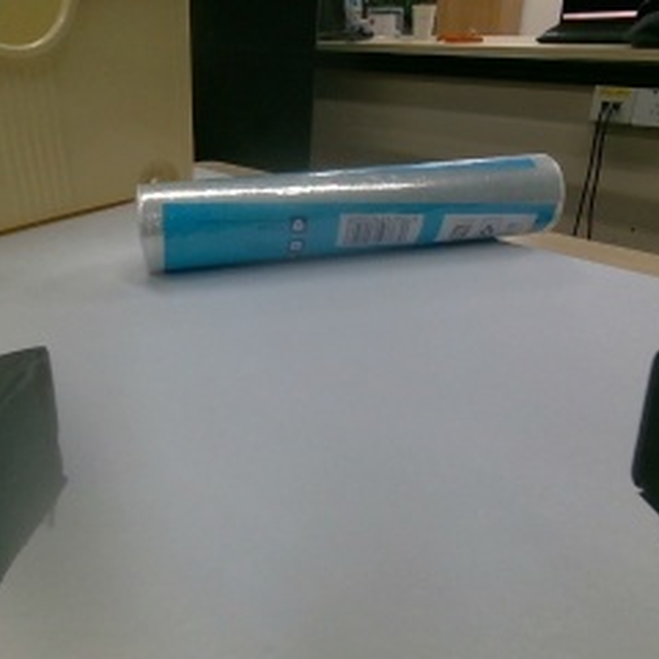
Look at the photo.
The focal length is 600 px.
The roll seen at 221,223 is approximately 5 centimetres in width.
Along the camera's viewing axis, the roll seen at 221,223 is 39 centimetres out.
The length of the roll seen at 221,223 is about 29 centimetres.
